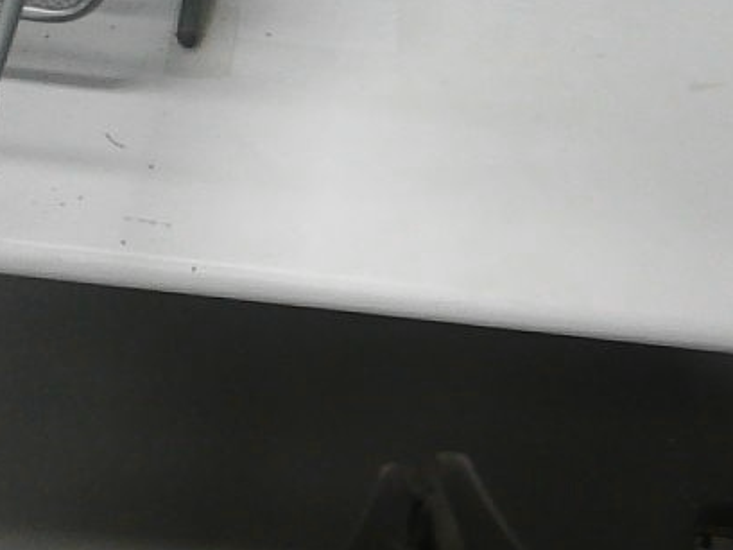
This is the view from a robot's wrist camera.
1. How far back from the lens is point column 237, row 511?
about 105.2 cm
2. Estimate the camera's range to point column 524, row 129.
about 40.2 cm
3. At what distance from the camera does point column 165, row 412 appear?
about 109.3 cm
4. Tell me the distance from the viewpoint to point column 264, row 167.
about 39.6 cm
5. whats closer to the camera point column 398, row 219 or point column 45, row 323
point column 398, row 219
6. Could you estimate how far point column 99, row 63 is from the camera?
about 41.6 cm
